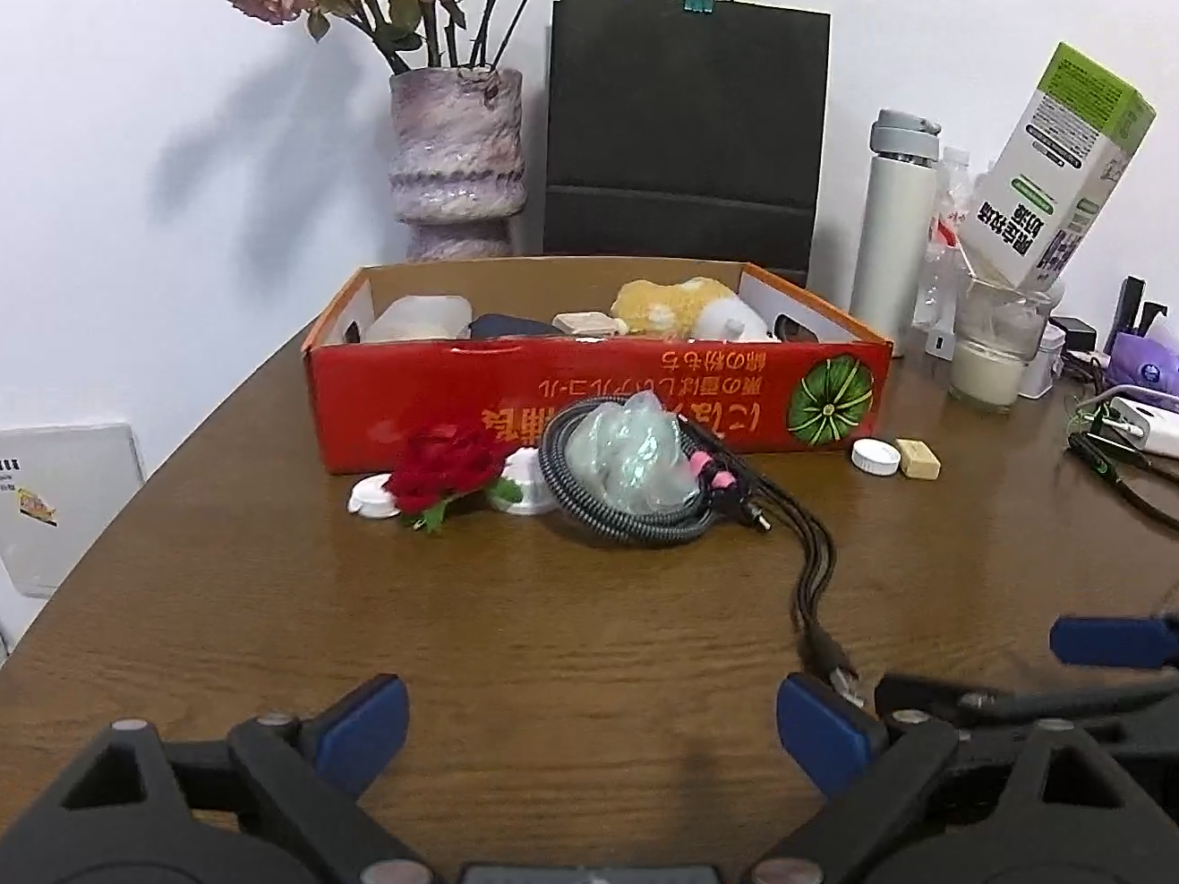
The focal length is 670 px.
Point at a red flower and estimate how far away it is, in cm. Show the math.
Pixel: (447, 462)
Opposite edges: (386, 486), (501, 440)
Apparent size = sqrt((501 - 386)**2 + (486 - 440)**2) = 124 px
Actual size ~ 5.7 cm
Depth = focal length * actual size / apparent size = 670 * 5.7 / 124 = 30.8 cm
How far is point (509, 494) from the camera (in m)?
0.307
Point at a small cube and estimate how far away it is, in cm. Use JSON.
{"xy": [918, 462], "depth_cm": 36.2}
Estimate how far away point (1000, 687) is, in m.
0.222
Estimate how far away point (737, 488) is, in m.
0.312
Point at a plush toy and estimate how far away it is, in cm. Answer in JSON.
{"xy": [665, 313], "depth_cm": 49.0}
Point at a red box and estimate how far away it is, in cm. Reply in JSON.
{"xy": [815, 389], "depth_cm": 35.9}
